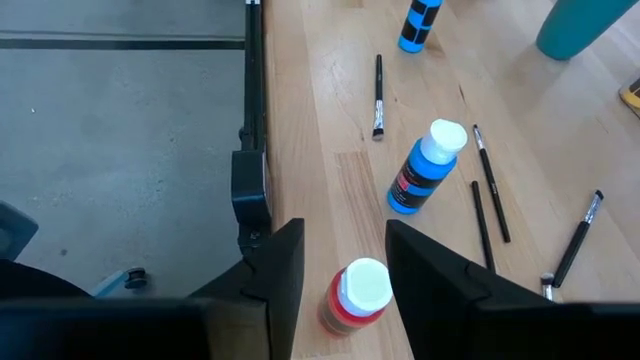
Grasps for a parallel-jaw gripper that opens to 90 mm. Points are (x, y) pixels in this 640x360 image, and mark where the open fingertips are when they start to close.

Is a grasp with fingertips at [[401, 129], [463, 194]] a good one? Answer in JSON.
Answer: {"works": true}

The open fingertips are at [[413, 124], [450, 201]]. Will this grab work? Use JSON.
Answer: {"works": true}

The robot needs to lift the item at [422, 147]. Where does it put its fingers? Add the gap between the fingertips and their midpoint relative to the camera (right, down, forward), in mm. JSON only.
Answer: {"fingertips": [[400, 141], [463, 179]], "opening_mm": 55, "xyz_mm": [86, -14, 250]}

